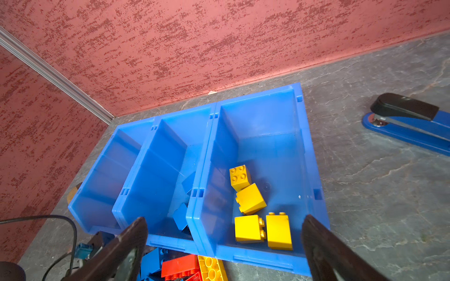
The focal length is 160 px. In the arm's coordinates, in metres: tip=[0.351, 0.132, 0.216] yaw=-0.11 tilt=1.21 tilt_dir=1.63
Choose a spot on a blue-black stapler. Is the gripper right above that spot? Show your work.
Blue-black stapler: at (408, 121)
Going straight down, the gripper lands at: (270, 256)
Error right in the image ~ 0.230 m
Error up in the image ~ 0.150 m
Image right, in the arm's axes = (cos(yaw), sin(yaw)) = (cos(-0.11), sin(-0.11)) = (0.994, -0.110)
Image up, in the arm's axes = (-sin(yaw), cos(yaw)) = (0.110, 0.994)
Move = error right * image right + error up * image up = 0.230 * (0.994, -0.110) + 0.150 * (0.110, 0.994) = (0.245, 0.124) m
New position = tip + move = (0.351, 0.132) + (0.245, 0.124) = (0.596, 0.256) m
Length of the move = sqrt(0.245**2 + 0.124**2) = 0.275 m
Lined up (within 0.02 m)? 0.275 >= 0.02, so no
